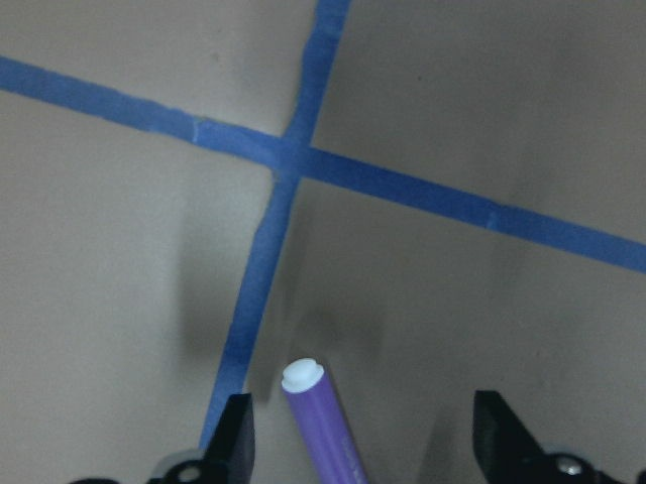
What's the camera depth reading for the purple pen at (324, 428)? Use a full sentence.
Measured from the camera, the purple pen at (324, 428) is 0.164 m away.

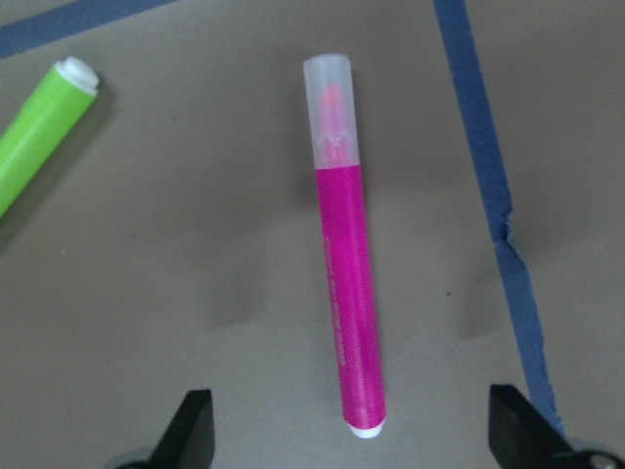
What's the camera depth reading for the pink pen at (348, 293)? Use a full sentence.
Measured from the camera, the pink pen at (348, 293) is 0.156 m away.

